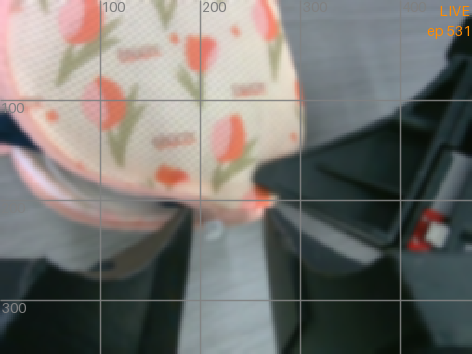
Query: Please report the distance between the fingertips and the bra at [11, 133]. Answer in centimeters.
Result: 11.4 cm.
